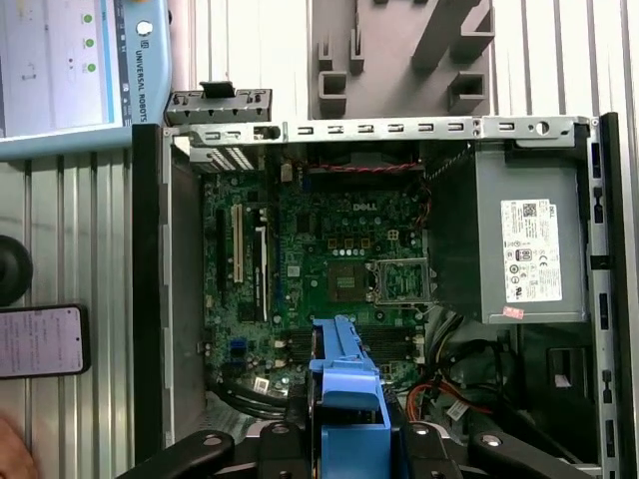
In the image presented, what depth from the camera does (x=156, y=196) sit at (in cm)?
28.8

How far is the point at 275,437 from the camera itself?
0.104 m

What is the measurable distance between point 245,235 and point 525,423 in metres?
0.338

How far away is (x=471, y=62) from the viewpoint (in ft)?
1.494

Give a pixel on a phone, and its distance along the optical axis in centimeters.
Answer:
[41,338], 44.4 centimeters

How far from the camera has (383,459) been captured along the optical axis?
11.8 cm

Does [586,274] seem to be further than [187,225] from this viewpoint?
No

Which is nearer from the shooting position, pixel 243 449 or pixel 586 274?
pixel 243 449

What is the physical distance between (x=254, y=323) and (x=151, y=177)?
0.681 ft

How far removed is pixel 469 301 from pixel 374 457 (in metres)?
0.230

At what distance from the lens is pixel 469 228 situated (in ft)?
1.040

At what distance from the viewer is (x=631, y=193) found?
45.7cm

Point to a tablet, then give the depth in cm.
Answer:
[70, 60], 43.9 cm

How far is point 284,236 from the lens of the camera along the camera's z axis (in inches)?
17.35

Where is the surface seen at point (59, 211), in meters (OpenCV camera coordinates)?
(-0.307, -0.039, 0.462)

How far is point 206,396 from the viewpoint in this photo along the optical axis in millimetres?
441

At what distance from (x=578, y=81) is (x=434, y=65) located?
0.175m

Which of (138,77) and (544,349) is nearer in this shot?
(544,349)

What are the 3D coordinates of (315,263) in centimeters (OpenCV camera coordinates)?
(-0.5, 2.2, 43.9)
